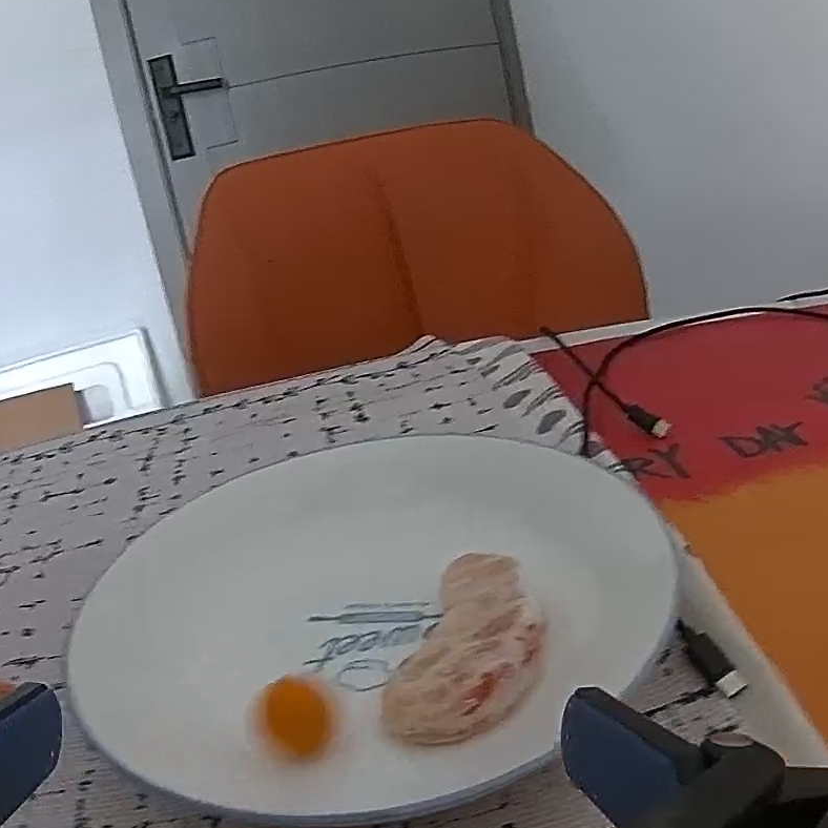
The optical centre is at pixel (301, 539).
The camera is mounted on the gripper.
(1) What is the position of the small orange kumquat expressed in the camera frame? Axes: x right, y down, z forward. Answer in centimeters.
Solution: (-0.4, 6.5, 23.3)
